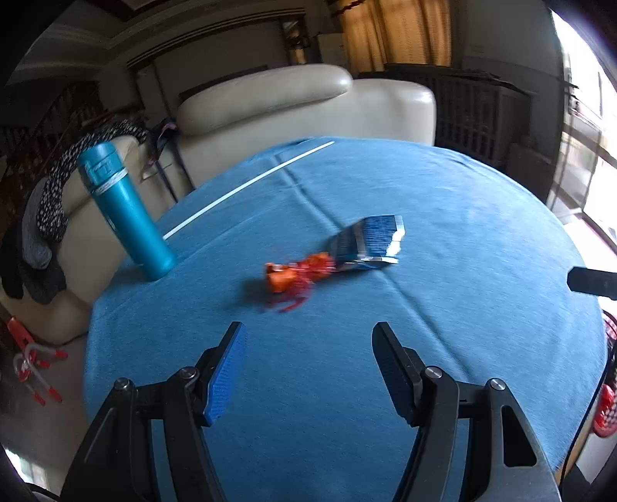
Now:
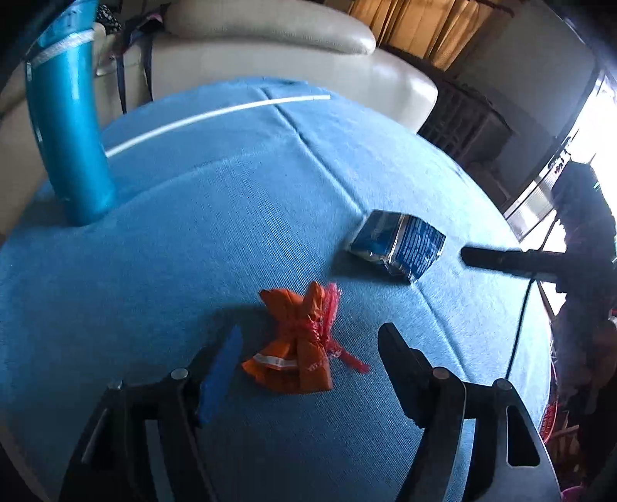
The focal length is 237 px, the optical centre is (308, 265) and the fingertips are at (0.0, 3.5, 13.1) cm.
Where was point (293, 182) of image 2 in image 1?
[288, 225]
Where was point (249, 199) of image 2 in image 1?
[256, 245]
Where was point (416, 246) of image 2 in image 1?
[373, 242]
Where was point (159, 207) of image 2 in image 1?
[201, 262]
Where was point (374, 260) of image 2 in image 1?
[350, 267]
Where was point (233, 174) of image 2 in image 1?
[247, 231]
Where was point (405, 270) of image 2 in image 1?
[373, 266]
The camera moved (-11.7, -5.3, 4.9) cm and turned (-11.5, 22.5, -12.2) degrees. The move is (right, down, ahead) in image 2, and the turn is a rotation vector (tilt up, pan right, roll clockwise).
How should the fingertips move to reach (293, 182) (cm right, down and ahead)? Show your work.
Same point in image 1: (288, 225)
Lens distortion: small
Corrected for the turn = (288, 225) rotated by (11.5, -22.5, 12.2) degrees = (198, 150)
Disparity in x = 198 − 293 = -95 px
Pixels from centre = 198 − 308 = -110 px
Depth = (focal length × move right − pixels from centre × move ahead) / disparity = (237 × (-11.7) − (-110) × 4.9) / (-95) = (-2772.9 − (-539)) / (-95) = -2233.9 / (-95) = 23.5 cm
Right of the camera ≈ -1.5 cm
Down from the camera ≈ -8.6 cm
From the fingertips = (right, down, depth) − fingertips = (-1.5, -8.6, 23.5) − (0.0, 3.5, 13.1) = (-1.5, -12.1, 10.4) cm
Between the fingers? no
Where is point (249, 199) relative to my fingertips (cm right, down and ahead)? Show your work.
Same point in image 1: (256, 245)
Lens distortion: small
Corrected for the turn = (256, 245) rotated by (11.5, -22.5, 12.2) degrees = (151, 162)
Disparity in x = 151 − 249 = -98 px
Pixels from centre = 151 − 308 = -157 px
Depth = (focal length × move right − pixels from centre × move ahead) / disparity = (237 × (-11.7) − (-157) × 4.9) / (-98) = (-2772.9 − (-769.3)) / (-98) = -2003.6 / (-98) = 20.4 cm
Right of the camera ≈ -5.3 cm
Down from the camera ≈ -5.9 cm
From the fingertips = (right, down, depth) − fingertips = (-5.3, -5.9, 20.4) − (0.0, 3.5, 13.1) = (-5.3, -9.4, 7.3) cm
Between the fingers? no
